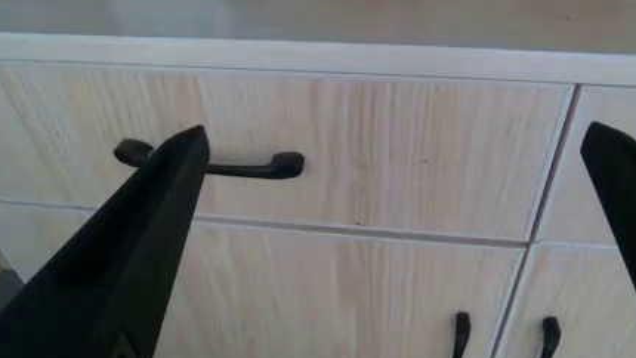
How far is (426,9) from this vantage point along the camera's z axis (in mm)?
303

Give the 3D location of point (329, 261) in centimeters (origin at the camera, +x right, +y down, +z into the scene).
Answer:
(1.0, 6.7, 39.7)

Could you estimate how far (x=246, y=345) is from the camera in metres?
0.51

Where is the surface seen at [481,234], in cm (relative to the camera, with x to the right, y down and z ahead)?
(12.1, 4.1, 35.1)

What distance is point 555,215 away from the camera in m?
0.33

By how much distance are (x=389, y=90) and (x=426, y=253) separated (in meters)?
0.15

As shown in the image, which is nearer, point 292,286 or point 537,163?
point 537,163

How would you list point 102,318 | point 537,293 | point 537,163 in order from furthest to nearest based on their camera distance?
point 537,293
point 537,163
point 102,318

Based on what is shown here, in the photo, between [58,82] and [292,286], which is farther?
[292,286]

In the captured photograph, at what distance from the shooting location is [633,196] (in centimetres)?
9.2

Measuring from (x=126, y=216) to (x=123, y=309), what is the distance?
18mm

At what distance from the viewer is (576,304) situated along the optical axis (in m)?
0.39

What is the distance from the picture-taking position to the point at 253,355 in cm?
52.3

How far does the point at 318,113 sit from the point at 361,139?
32 mm

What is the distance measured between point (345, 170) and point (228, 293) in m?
0.19

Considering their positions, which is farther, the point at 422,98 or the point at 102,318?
the point at 422,98

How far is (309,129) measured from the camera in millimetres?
308

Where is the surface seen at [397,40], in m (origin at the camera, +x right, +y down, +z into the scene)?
(0.045, -0.079, 0.273)

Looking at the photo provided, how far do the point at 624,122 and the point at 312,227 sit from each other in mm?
222

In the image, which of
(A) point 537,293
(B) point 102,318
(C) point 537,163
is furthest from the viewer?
(A) point 537,293

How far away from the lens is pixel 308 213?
1.187 ft

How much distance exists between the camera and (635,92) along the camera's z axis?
0.818ft

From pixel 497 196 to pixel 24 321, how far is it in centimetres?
29.9
